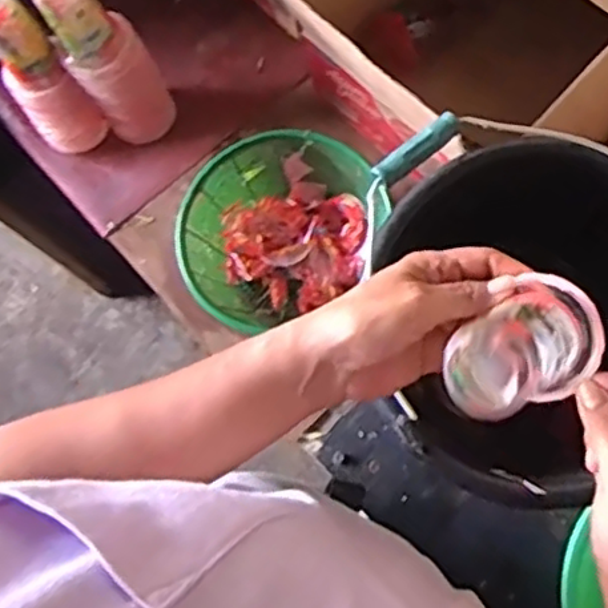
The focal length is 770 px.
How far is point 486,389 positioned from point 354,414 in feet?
1.456

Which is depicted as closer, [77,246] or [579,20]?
[579,20]

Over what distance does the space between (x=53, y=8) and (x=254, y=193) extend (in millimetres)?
272

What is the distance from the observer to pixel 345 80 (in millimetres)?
780

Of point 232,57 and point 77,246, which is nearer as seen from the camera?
point 232,57

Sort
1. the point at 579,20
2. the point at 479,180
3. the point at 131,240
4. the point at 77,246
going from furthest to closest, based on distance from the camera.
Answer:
1. the point at 77,246
2. the point at 131,240
3. the point at 579,20
4. the point at 479,180

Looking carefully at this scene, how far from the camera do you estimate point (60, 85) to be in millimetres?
783

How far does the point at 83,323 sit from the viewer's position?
158.5 cm

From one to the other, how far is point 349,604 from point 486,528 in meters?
0.460

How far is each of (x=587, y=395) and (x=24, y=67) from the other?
60.7cm

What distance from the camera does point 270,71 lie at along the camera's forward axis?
881 mm

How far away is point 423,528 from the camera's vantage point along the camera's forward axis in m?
0.759

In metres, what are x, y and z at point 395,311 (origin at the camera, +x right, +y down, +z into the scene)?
(0.051, 0.003, 0.425)

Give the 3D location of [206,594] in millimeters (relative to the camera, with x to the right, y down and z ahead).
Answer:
(-33, 100, 297)

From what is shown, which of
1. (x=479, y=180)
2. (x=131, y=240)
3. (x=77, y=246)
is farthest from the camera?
(x=77, y=246)

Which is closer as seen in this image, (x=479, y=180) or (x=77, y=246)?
(x=479, y=180)

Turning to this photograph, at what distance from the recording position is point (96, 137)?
0.878m

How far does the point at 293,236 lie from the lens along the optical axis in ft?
2.673

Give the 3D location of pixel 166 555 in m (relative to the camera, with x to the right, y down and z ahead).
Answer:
(-0.048, 0.088, 0.302)

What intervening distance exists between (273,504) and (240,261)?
482 millimetres

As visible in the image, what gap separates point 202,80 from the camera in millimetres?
899

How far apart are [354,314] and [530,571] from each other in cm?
41.3

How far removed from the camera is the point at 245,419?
0.445 metres
